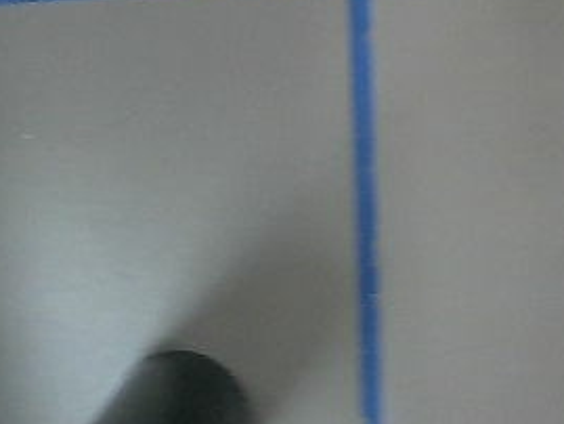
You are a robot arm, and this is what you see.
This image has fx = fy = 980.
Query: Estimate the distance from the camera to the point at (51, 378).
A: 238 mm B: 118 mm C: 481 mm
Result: C: 481 mm
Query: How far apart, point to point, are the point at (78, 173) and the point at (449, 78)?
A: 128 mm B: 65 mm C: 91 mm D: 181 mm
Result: D: 181 mm
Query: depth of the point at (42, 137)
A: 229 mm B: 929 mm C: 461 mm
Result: C: 461 mm
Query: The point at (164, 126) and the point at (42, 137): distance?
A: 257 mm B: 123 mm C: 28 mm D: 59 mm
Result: D: 59 mm
